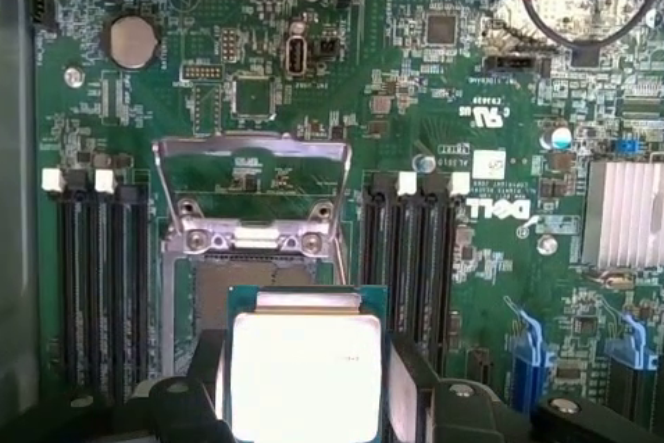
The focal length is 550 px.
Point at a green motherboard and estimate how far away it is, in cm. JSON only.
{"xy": [413, 79], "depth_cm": 21.7}
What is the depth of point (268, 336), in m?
0.139
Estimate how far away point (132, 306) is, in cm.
22.6
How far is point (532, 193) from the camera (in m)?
0.221
